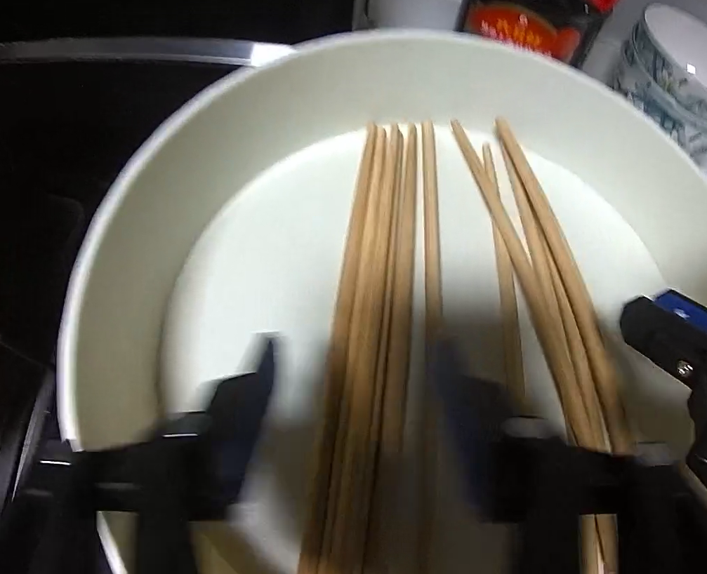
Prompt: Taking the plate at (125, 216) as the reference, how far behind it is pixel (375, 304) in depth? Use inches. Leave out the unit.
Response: 1.7

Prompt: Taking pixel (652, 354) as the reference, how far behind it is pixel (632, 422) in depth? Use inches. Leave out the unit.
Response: 1.8

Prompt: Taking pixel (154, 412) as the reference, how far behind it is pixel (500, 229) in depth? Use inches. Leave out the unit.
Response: 1.9

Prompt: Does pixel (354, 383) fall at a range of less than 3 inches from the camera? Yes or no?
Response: No

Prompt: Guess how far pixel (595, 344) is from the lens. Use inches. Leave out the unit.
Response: 6.9

